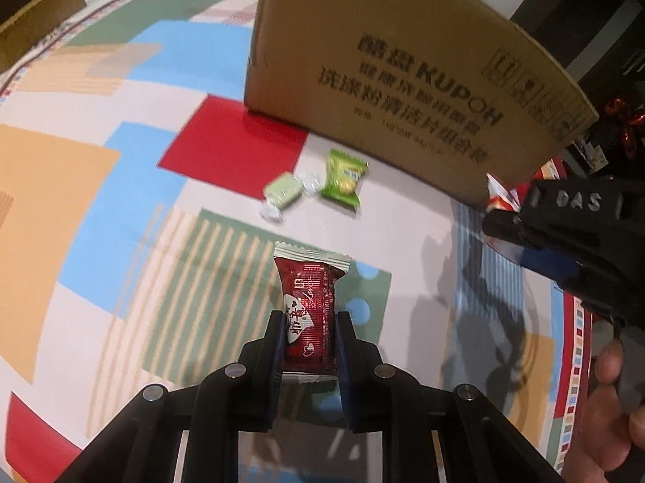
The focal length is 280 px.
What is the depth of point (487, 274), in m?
0.205
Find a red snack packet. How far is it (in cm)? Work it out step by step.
Location: (308, 271)
Edges: (294, 370), (313, 249)
Apparent size = sqrt((313 - 294)**2 + (370 - 249)**2) = 122 px
Real size ~ 5.3 cm
Depth = focal length * real size / apparent size = 280 * 5.3 / 122 = 12.2 cm
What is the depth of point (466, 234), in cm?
21.3
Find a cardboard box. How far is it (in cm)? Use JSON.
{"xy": [370, 52], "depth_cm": 12.8}
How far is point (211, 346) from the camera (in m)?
0.142
